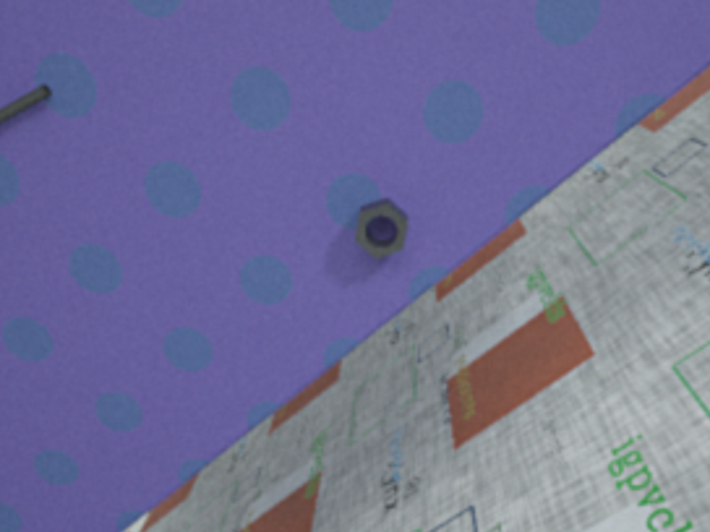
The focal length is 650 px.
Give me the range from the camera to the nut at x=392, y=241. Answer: 21.5 cm.
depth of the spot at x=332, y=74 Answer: 20.5 cm.
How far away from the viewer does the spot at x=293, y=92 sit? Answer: 20.8 cm.
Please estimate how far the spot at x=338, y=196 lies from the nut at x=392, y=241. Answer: 2.3 cm.
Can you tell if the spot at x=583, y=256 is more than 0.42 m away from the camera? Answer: Yes.
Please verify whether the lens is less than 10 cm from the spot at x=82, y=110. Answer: No.
